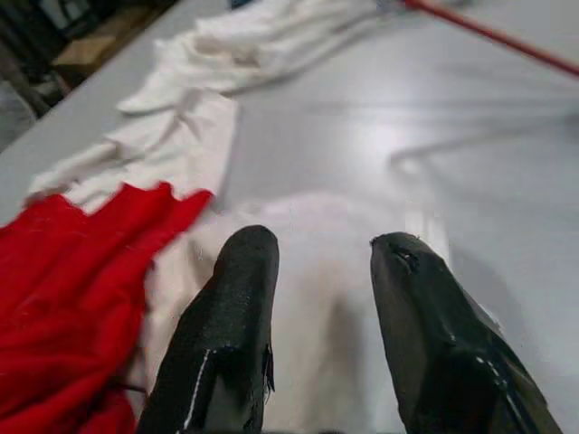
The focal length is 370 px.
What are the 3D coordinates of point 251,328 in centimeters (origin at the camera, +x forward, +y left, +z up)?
(6.3, 0.7, -1.9)

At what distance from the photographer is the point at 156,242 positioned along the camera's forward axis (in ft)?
0.815

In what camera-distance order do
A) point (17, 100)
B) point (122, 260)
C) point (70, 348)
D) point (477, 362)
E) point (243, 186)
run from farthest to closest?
point (17, 100) > point (243, 186) > point (122, 260) > point (70, 348) > point (477, 362)

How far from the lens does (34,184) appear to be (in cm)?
34.8

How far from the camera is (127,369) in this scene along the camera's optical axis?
7.64 inches

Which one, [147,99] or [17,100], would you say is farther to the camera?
[17,100]

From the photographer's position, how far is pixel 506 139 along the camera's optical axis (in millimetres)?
258

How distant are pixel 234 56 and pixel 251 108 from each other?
0.286 feet

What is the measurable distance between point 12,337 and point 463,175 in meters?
0.272

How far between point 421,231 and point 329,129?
0.143 metres

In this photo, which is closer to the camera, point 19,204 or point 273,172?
point 273,172

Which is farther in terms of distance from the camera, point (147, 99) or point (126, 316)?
point (147, 99)

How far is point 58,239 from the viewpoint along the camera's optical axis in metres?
0.278

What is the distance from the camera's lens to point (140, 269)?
0.738 ft

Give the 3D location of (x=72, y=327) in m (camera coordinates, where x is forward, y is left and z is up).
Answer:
(0.184, 0.110, -0.055)

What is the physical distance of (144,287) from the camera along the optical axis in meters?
0.220

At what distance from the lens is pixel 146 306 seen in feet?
0.693

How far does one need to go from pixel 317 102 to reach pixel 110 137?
0.216 m

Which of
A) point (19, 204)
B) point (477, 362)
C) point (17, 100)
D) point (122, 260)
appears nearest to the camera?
point (477, 362)

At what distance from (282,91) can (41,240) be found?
261mm

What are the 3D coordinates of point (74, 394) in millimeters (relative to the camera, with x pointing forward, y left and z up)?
(160, 95, -77)

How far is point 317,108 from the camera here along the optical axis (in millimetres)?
349

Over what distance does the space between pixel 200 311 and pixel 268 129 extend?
0.305 metres
